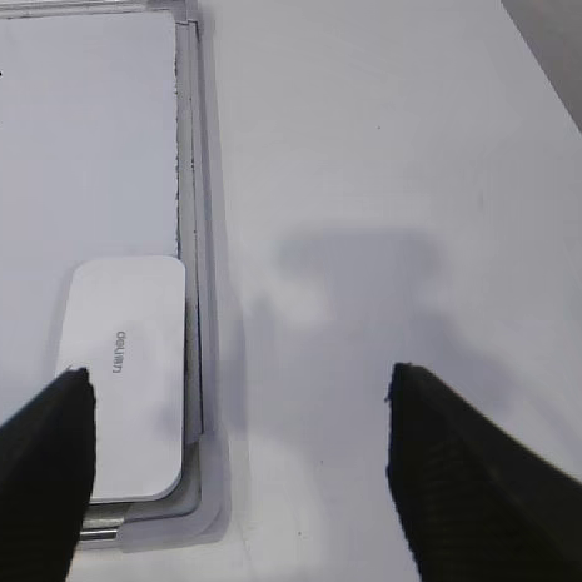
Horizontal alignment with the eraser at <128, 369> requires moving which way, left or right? left
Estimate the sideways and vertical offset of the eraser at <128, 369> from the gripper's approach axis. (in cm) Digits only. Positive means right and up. (-5.1, -8.8)
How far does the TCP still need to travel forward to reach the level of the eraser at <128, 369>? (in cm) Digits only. 15.1
